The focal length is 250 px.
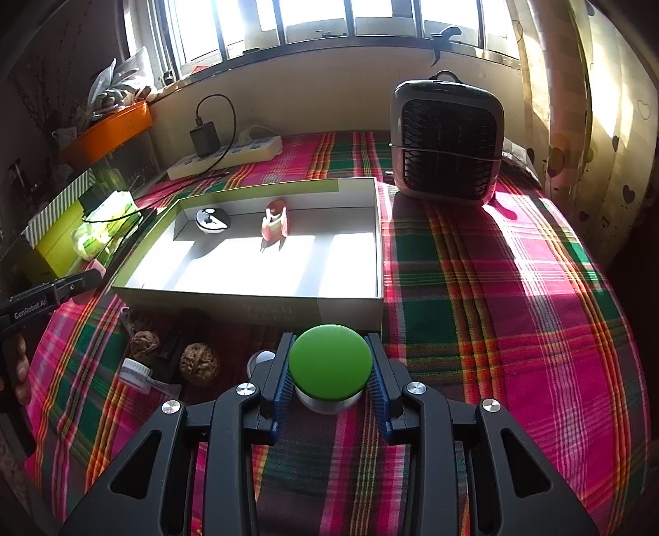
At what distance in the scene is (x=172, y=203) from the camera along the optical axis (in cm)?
36.1

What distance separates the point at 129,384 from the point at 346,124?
0.56 meters

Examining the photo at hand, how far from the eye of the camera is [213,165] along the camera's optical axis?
41.5 centimetres

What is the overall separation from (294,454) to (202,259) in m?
0.20

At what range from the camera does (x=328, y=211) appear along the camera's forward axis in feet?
0.85

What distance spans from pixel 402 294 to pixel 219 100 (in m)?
0.58

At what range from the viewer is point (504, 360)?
0.435ft

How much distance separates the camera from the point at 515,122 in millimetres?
373

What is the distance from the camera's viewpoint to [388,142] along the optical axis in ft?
1.37

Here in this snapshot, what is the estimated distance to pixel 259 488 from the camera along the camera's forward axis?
0.10m

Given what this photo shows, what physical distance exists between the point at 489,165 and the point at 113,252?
544mm

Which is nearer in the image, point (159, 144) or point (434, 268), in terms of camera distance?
point (434, 268)

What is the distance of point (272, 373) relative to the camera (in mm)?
89

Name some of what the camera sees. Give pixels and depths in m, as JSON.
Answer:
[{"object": "green-capped container", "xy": [329, 369], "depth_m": 0.094}, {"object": "small white cap", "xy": [134, 369], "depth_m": 0.132}, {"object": "red clip", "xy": [275, 224], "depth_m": 0.237}, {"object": "fan heater", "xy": [447, 144], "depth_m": 0.199}]

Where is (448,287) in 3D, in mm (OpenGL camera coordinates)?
(93, -8, -180)

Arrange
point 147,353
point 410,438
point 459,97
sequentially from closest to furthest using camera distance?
1. point 410,438
2. point 147,353
3. point 459,97

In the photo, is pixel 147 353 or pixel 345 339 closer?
pixel 345 339

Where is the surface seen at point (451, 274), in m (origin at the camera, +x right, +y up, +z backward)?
(0.100, 0.002, -0.188)
